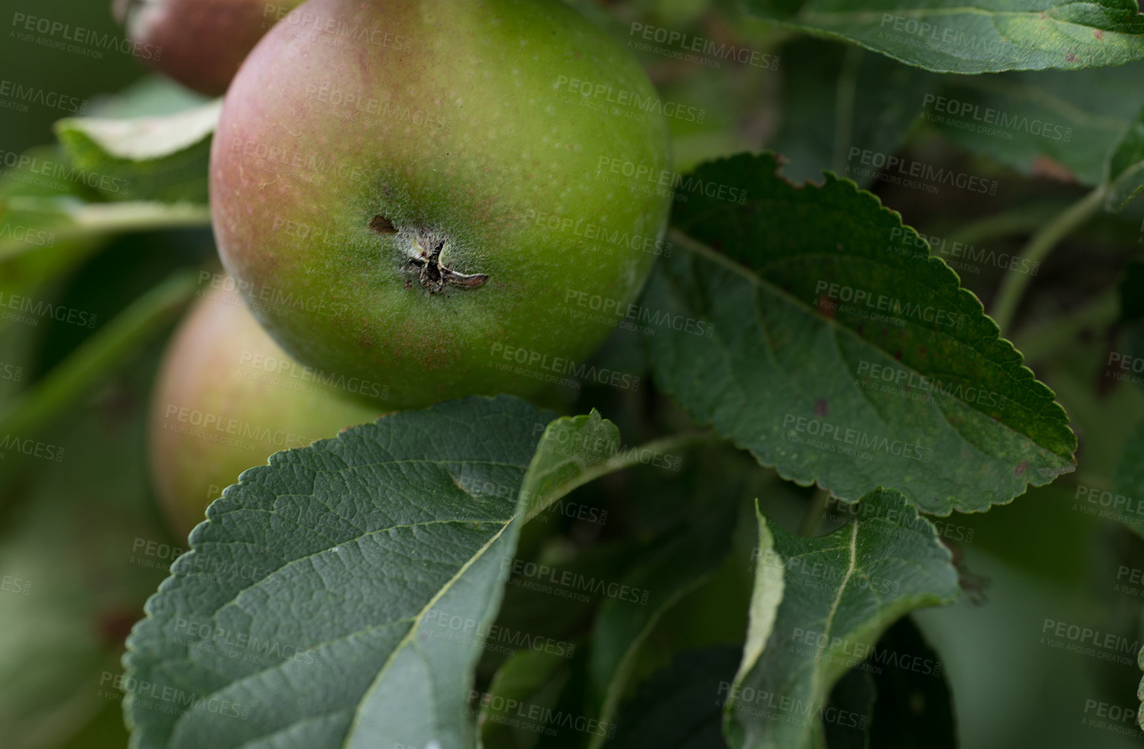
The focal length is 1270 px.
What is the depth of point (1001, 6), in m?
0.16
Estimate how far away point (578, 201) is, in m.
0.15
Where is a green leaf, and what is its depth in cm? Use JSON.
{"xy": [843, 347], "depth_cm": 17.2}
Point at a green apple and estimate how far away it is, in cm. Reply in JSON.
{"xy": [235, 406], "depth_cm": 19.4}
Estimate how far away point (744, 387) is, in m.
0.17
